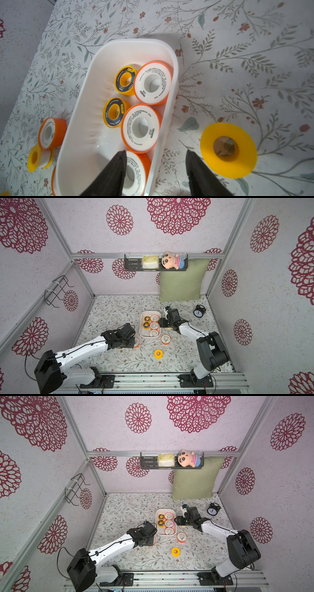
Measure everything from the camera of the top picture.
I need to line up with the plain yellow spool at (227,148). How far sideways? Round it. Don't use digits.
right by ten centimetres

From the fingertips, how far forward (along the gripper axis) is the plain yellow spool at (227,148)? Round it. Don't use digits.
four centimetres

